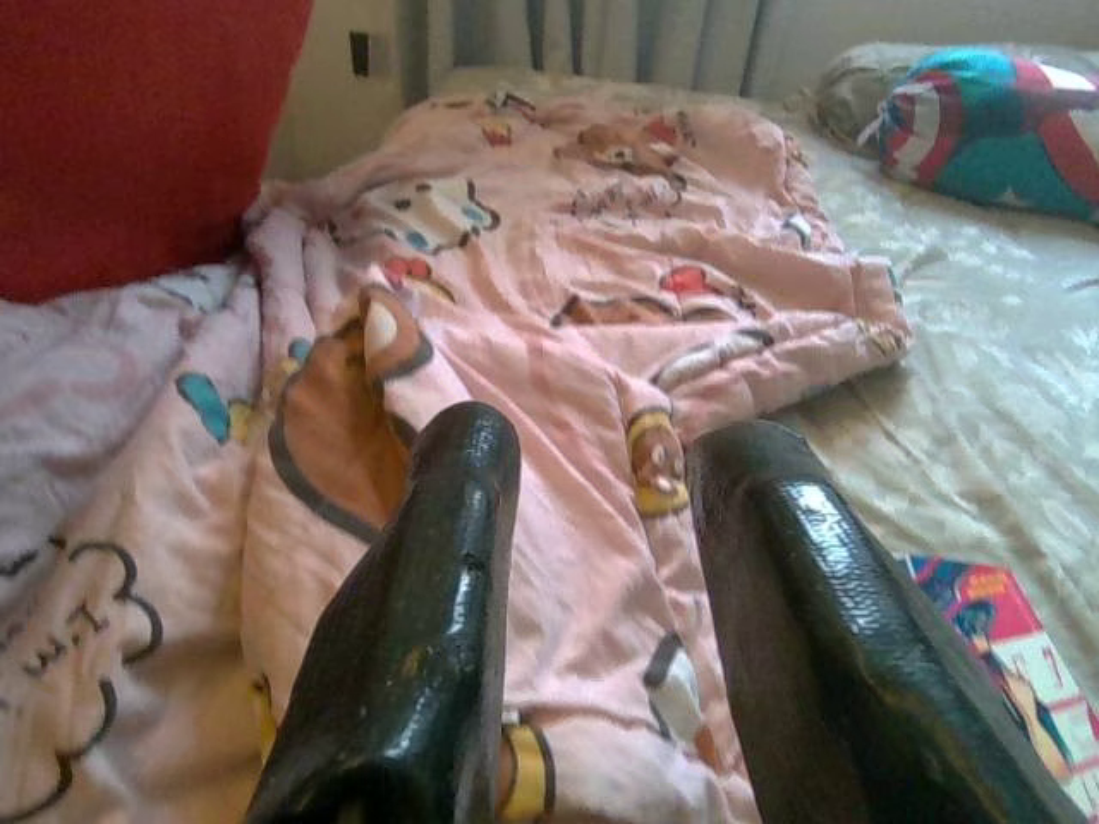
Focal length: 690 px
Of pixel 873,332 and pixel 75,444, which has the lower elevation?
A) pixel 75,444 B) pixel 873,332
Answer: B)
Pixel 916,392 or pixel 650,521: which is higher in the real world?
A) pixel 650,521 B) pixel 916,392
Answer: A)
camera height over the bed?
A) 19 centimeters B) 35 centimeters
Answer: B)
